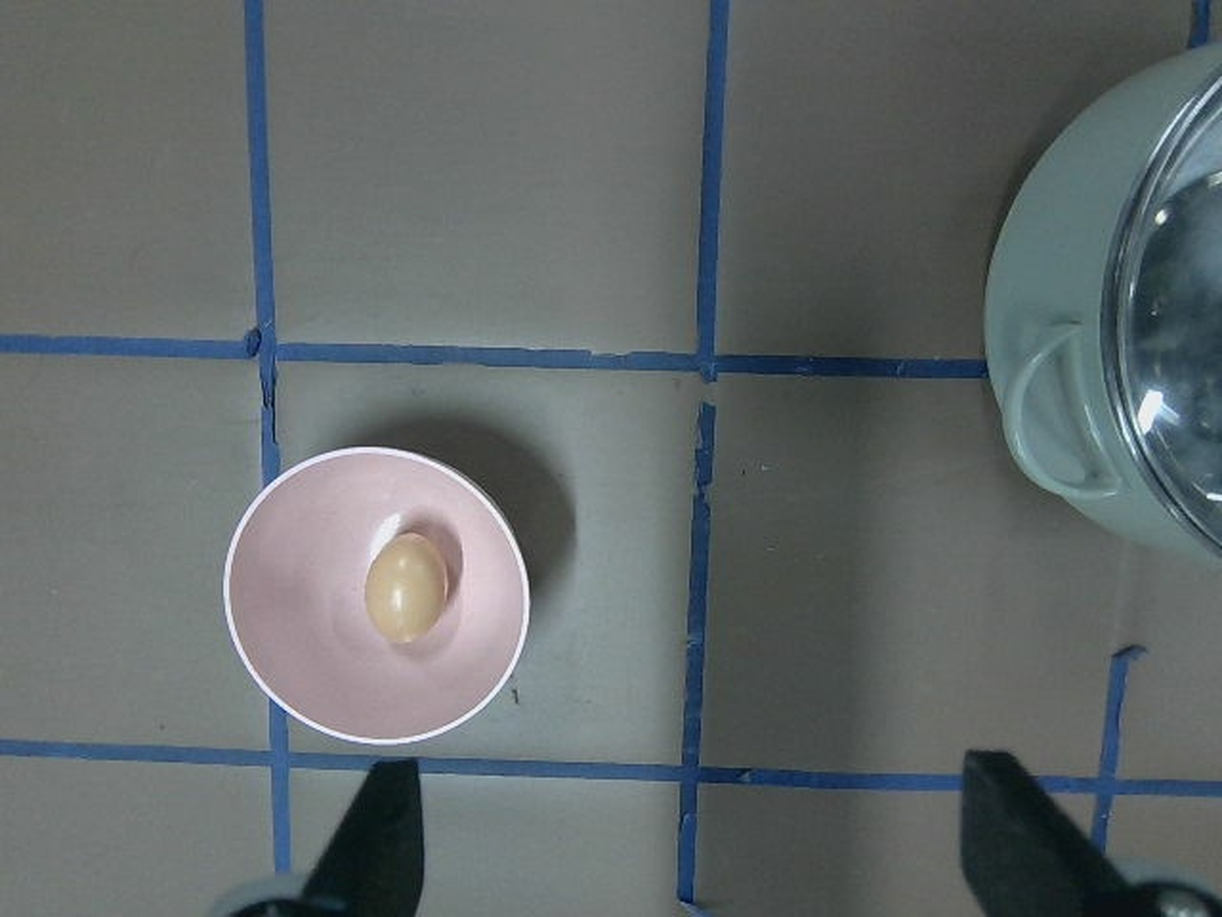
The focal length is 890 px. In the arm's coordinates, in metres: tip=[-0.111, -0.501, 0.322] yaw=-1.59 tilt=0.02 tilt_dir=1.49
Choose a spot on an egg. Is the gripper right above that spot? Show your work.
Egg: at (405, 583)
Where the gripper would land: (653, 498)
Error right in the image ≈ -0.129 m
Error up in the image ≈ -0.037 m
Image right, in the arm's axes = (cos(yaw), sin(yaw)) = (cos(-1.59), sin(-1.59)) = (-0.019, -1.000)
Image up, in the arm's axes = (-sin(yaw), cos(yaw)) = (1.000, -0.019)
Move = error right · image right + error up · image up = -0.129 · (-0.019, -1.000) + (-0.037) · (1.000, -0.019) = (-0.035, 0.130) m
Target = tip + move = (-0.111, -0.501) + (-0.035, 0.130) = (-0.146, -0.371) m
Distance to move = √((-0.035)² + 0.130²) = 0.135 m
Lined up (within 0.02 m)? 0.135 ≥ 0.02, so no
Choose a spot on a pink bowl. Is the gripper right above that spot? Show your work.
Pink bowl: at (312, 533)
Where the gripper would land: (653, 498)
Error right in the image ≈ -0.183 m
Error up in the image ≈ -0.014 m
Image right, in the arm's axes = (cos(yaw), sin(yaw)) = (cos(-1.59), sin(-1.59)) = (-0.019, -1.000)
Image up, in the arm's axes = (-sin(yaw), cos(yaw)) = (1.000, -0.019)
Move = error right · image right + error up · image up = -0.183 · (-0.019, -1.000) + (-0.014) · (1.000, -0.019) = (-0.011, 0.183) m
Target = tip + move = (-0.111, -0.501) + (-0.011, 0.183) = (-0.122, -0.318) m
Distance to move = √((-0.011)² + 0.183²) = 0.183 m
Lined up (within 0.02 m)? 0.183 ≥ 0.02, so no
